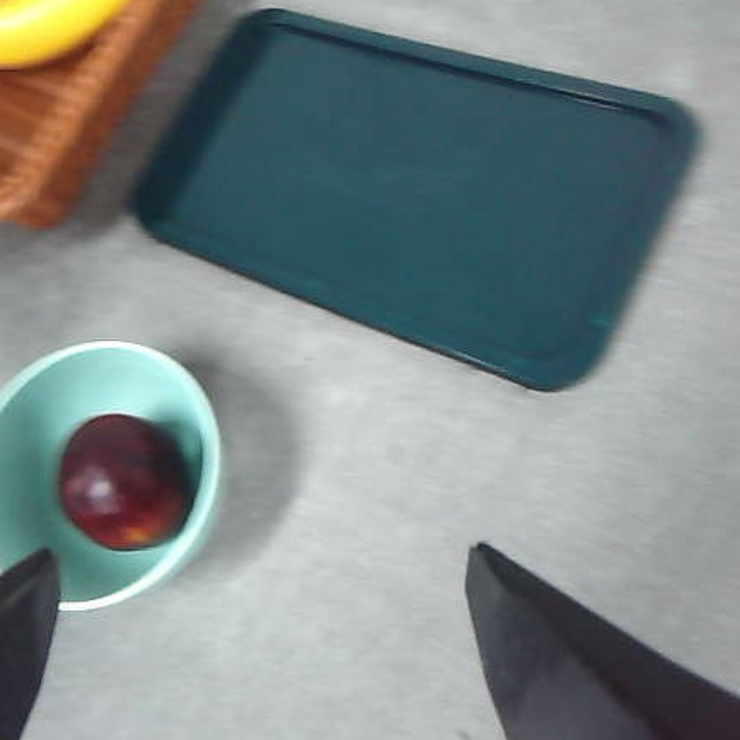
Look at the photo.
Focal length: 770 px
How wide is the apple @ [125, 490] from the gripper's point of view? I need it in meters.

0.058 meters

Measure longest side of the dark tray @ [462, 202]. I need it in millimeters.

265 millimeters

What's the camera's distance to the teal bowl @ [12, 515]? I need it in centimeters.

35.6 centimeters

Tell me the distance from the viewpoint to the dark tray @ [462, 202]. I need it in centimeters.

39.2 centimeters

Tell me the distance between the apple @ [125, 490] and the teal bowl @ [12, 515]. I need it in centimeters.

6.4 centimeters

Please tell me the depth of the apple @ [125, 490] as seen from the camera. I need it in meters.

0.330 meters

